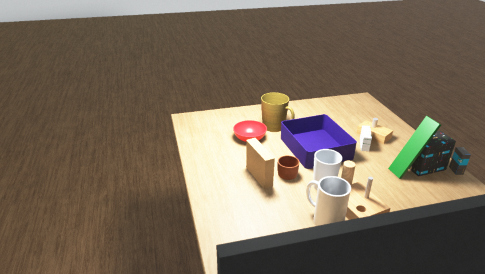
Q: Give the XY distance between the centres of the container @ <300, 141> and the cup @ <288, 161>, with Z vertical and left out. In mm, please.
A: 171 millimetres.
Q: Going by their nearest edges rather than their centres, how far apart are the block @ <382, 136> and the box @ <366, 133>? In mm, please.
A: 11 millimetres.
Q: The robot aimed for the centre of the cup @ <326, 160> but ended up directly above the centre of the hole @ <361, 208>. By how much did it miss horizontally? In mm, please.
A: 141 millimetres.
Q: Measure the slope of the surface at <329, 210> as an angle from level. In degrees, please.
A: 90 degrees.
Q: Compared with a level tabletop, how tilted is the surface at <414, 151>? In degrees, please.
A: 61 degrees.
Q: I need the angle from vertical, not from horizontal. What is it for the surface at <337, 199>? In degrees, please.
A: 1 degree.
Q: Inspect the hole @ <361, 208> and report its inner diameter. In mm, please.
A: 24 millimetres.
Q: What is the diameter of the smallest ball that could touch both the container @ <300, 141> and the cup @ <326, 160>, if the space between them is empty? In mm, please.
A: 51 millimetres.
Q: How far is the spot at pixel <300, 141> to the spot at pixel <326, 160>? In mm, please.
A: 208 millimetres.
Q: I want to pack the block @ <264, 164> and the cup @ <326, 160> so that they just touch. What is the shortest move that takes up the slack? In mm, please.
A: 103 millimetres.
